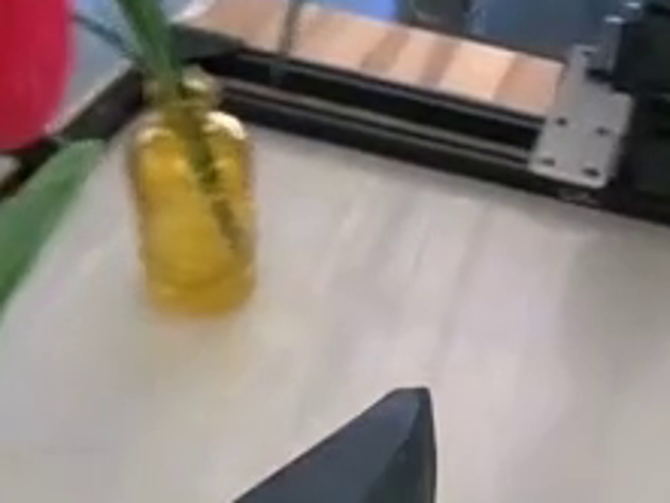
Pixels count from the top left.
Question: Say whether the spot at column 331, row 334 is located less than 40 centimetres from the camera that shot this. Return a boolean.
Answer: false

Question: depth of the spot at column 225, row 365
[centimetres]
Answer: 54.9

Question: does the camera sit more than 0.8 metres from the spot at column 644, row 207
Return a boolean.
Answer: false

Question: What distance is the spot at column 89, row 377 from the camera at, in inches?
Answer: 21.2

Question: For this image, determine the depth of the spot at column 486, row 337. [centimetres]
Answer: 56.9

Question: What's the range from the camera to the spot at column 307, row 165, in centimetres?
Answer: 69.4

